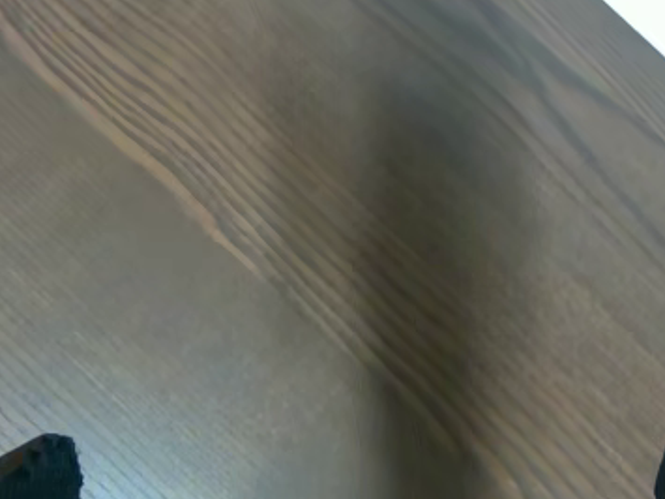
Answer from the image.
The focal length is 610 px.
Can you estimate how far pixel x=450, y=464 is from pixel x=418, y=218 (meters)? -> 0.154
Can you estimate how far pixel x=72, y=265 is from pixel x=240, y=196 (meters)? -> 0.104
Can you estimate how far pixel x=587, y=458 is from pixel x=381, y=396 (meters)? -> 0.142
